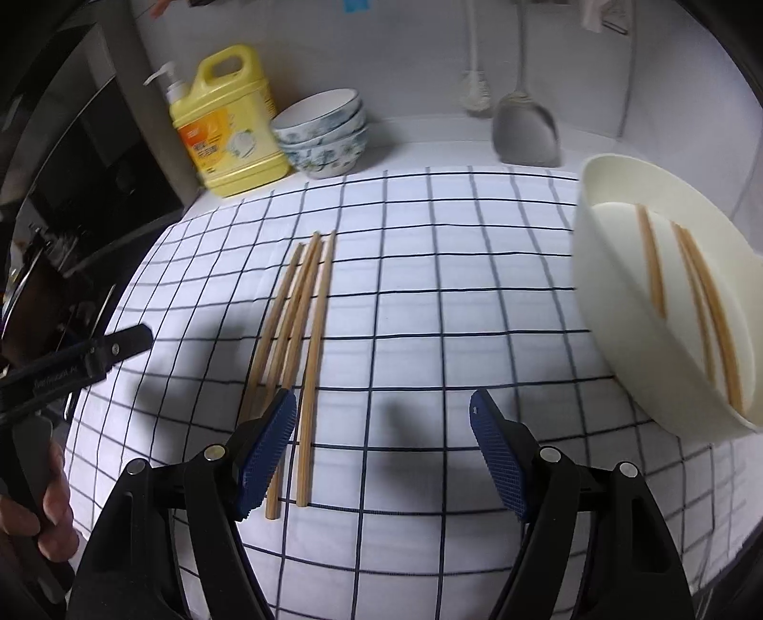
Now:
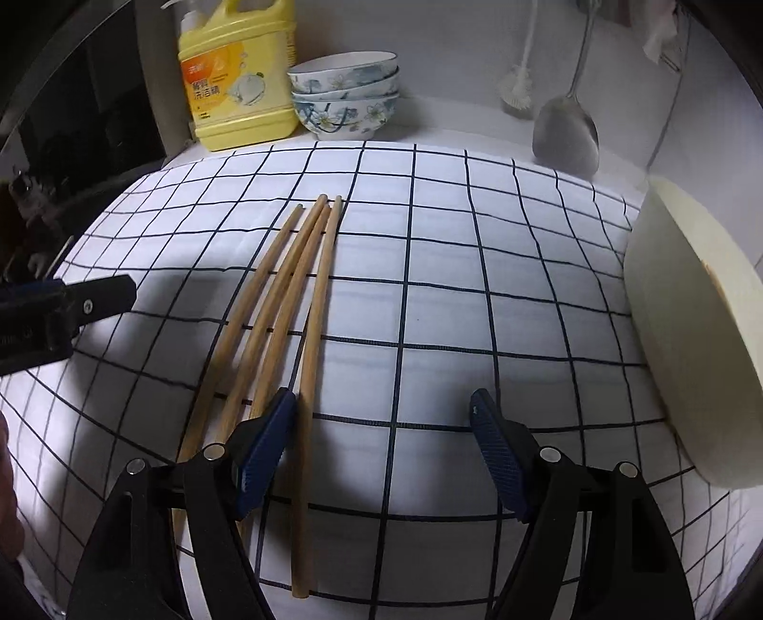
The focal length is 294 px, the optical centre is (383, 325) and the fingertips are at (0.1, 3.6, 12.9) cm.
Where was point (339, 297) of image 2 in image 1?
[334, 310]
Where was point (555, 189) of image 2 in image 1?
[511, 184]
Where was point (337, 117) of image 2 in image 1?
[319, 159]
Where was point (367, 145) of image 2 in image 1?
[347, 179]
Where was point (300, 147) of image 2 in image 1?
[295, 189]
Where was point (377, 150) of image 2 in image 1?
[356, 183]
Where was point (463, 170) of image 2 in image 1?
[427, 187]
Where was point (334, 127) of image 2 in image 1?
[319, 167]
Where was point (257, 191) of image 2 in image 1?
[267, 234]
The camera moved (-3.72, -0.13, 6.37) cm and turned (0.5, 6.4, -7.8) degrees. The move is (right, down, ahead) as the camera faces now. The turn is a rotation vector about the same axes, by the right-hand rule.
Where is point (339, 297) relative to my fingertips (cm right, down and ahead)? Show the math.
In image 1: (334, 310)
Lens distortion: small
Without the rotation = (334, 310) rotated by (-0.5, -6.4, 7.8) degrees = (302, 303)
Parallax in x = 302 − 339 = -37 px
Pixels from centre = 302 − 383 = -81 px
Depth = (focal length × move right − pixels from centre × move ahead) / parallax = (294 × (-3.72) − (-81) × 6.37) / (-37) = (-1093.68 − (-515.97)) / (-37) = -577.71 / (-37) = 15.6 cm
Right of the camera = (x − centre x) × depth / focal length = (339 − 383) × 15.6 / 294 = -2.3 cm
Down from the camera = (y − centre y) × depth / focal length = (297 − 325) × 15.6 / 294 = -1.5 cm
From the fingertips = (right, down, depth) − fingertips = (-2.3, -1.5, 15.6) − (0.1, 3.6, 12.9) = (-2.4, -5.1, 2.7) cm
Between the fingers? no
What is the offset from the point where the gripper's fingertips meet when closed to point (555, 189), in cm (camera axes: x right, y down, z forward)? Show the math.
In image 1: (511, 184)
Lens distortion: too large to triangulate
Depth by eye ≈ 22.3 cm
Right of the camera ≈ 16.5 cm
Down from the camera ≈ -13.0 cm
From the fingertips = (right, down, depth) − fingertips = (16.5, -13.0, 22.3) − (0.1, 3.6, 12.9) = (16.4, -16.6, 9.4) cm
Between the fingers? no
